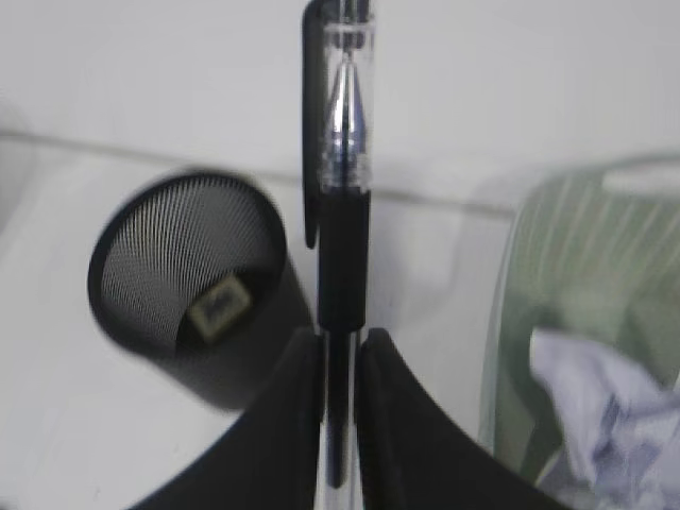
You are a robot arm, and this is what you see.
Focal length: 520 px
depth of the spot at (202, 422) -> The spot at (202, 422) is at a depth of 0.29 m.
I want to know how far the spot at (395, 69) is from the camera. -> Along the camera's viewing axis, the spot at (395, 69) is 0.40 m out.
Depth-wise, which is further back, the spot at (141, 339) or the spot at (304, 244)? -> From the camera's viewpoint, the farther of the spot at (141, 339) and the spot at (304, 244) is the spot at (304, 244).
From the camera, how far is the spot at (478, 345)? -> The spot at (478, 345) has a depth from the camera of 0.30 m.
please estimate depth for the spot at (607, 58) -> Seen from the camera, the spot at (607, 58) lies at a depth of 0.39 m.
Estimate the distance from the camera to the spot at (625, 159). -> Measured from the camera, the spot at (625, 159) is 0.35 m away.
